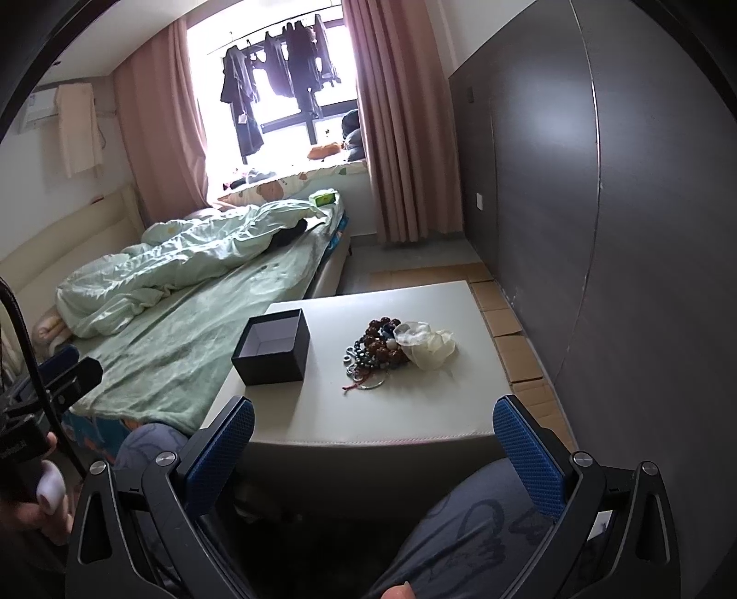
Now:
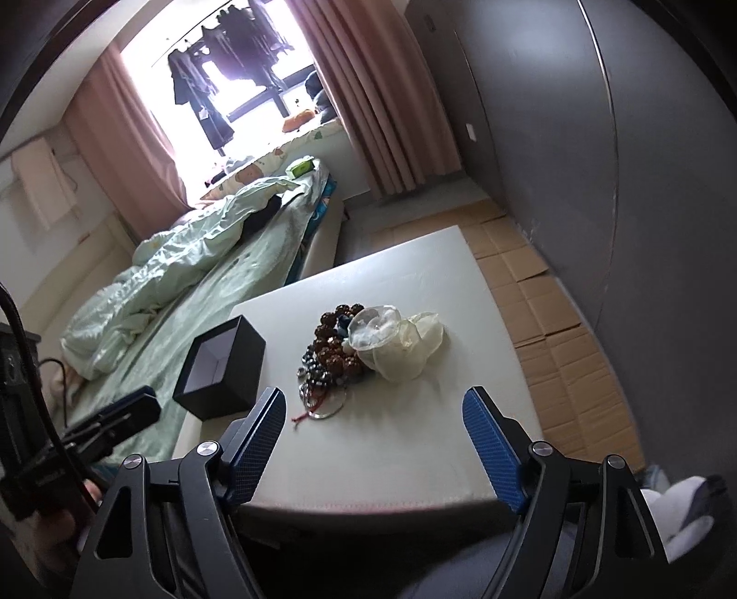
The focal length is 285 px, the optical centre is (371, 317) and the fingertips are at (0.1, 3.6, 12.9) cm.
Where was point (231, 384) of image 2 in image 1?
[296, 355]
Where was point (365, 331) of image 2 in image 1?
[405, 335]
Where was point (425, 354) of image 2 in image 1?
[443, 356]
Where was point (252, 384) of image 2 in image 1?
[303, 363]
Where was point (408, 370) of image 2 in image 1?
[432, 364]
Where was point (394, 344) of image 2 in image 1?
[424, 347]
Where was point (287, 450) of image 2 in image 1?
[339, 408]
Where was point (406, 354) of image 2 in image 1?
[431, 354]
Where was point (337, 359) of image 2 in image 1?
[385, 350]
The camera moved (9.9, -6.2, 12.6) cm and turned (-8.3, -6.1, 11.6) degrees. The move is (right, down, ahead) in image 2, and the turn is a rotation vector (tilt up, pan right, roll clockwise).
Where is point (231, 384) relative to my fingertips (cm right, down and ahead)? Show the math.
Same point in image 1: (296, 355)
Lens distortion: too large to triangulate
Depth ~ 28.2 cm
Right of the camera ~ -15.6 cm
Down from the camera ~ 7.4 cm
From the fingertips = (right, down, depth) - fingertips = (-15.6, 7.4, 28.2) - (0.1, 3.6, 12.9) = (-15.7, 3.8, 15.3) cm
Between the fingers? no
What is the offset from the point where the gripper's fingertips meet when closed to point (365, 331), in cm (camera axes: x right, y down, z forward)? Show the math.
Same point in image 1: (405, 335)
Lens distortion: small
Without the rotation = (405, 335) rotated by (8.3, 6.1, -11.6) degrees = (435, 283)
Shift in x = 435 - 365 = 70 px
Pixels from centre = 435 - 371 = 64 px
Depth = (focal length * move right - pixels from centre * move ahead) / shift = (285 * 9.9 - 64 * 12.6) / 70 = (2821.5 - 806.4) / 70 = 2015.1 / 70 = 28.8 cm
Right of the camera = (x - centre x) * depth / focal length = (365 - 371) * 28.8 / 285 = -0.6 cm
Down from the camera = (y - centre y) * depth / focal length = (331 - 317) * 28.8 / 285 = 1.4 cm
From the fingertips = (right, down, depth) - fingertips = (-0.6, 1.4, 28.8) - (0.1, 3.6, 12.9) = (-0.7, -2.2, 15.9) cm
Between the fingers? no
